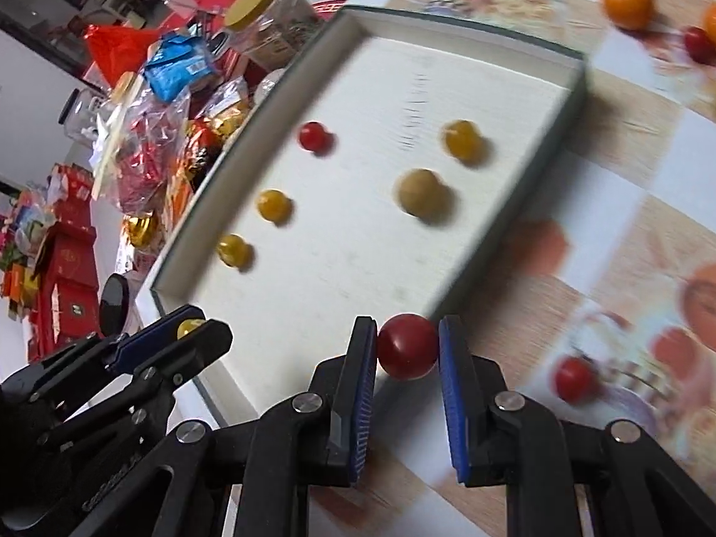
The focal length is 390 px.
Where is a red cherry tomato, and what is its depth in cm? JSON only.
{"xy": [406, 340], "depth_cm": 11.8}
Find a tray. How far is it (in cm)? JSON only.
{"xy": [381, 77], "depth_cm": 27.2}
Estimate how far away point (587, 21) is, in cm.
21.6
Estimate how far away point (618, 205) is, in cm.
17.6
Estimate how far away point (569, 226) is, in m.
0.184
